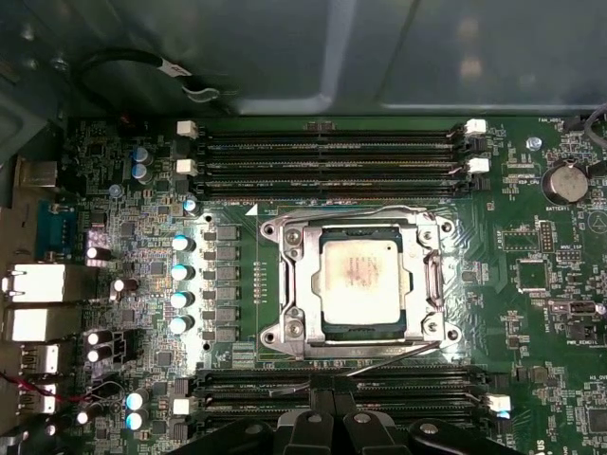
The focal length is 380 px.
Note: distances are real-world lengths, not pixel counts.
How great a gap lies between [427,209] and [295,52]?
0.102 metres

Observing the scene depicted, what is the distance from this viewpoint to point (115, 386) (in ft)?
0.603

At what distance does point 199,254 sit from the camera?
0.197 m

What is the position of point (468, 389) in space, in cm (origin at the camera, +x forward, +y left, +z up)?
(18.6, -8.3, -7.8)

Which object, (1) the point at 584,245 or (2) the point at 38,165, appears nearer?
(2) the point at 38,165

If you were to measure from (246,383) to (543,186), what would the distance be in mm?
189

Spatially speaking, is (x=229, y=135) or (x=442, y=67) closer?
(x=442, y=67)

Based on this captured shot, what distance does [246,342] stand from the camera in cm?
19.2

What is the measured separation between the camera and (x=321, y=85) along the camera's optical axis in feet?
0.603

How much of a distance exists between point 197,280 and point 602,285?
21.4cm

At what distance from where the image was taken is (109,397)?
0.615ft

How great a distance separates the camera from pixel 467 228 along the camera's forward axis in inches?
7.89

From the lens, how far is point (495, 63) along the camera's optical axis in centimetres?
16.2

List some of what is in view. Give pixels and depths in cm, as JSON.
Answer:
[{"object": "green motherboard", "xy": [236, 238], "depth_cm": 19.2}]

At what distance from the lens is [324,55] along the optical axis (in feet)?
0.523

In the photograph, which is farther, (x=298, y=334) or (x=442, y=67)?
(x=298, y=334)

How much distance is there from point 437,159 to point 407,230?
0.143 ft

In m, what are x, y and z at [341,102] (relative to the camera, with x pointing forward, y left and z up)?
(0.197, -0.021, 0.068)
